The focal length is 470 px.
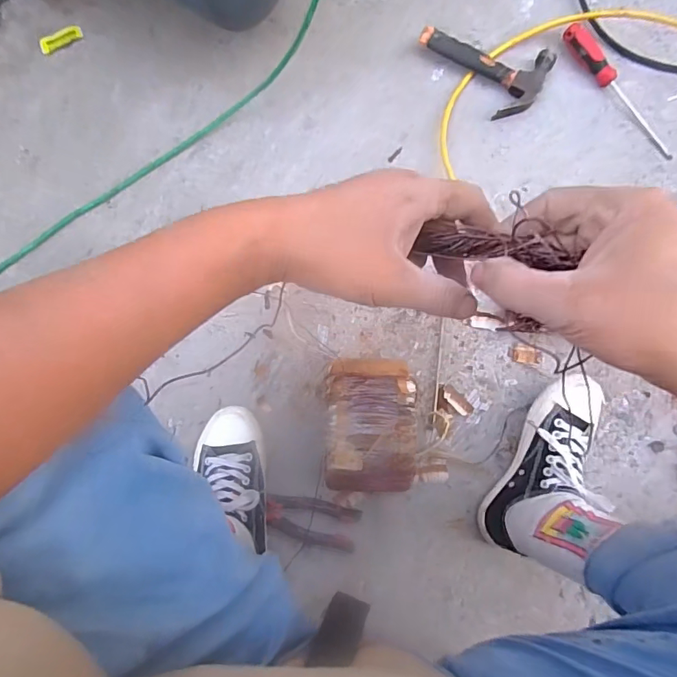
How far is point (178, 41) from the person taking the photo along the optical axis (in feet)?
2.451

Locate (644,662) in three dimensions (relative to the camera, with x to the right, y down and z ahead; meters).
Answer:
(0.223, 0.237, 0.337)

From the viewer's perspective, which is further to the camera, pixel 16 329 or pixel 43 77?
pixel 43 77

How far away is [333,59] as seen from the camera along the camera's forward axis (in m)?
0.737

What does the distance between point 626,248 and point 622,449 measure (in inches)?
22.78

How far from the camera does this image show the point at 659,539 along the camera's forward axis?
0.422m

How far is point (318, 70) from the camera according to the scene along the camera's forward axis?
0.732 metres

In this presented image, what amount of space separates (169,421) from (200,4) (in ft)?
1.771

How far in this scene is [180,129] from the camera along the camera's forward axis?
2.378 ft

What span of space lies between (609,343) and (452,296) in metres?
0.078

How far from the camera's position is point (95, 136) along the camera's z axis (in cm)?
71.8

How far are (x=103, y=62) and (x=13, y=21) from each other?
0.139 m

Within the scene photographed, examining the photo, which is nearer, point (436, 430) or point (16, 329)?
point (16, 329)

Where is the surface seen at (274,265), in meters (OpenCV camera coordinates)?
(-0.031, -0.035, 0.227)

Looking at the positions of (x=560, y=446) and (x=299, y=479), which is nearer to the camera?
(x=560, y=446)

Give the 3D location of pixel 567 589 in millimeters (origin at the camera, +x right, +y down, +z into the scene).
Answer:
(313, 343, 633)

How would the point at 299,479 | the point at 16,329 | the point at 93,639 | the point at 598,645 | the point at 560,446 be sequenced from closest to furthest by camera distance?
the point at 16,329 < the point at 93,639 < the point at 598,645 < the point at 560,446 < the point at 299,479

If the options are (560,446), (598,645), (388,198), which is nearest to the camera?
(388,198)

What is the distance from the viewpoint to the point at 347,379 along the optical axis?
530 mm

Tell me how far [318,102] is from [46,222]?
0.450 metres

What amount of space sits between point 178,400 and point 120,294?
491 millimetres

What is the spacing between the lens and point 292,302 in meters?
0.692

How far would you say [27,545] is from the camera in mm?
250
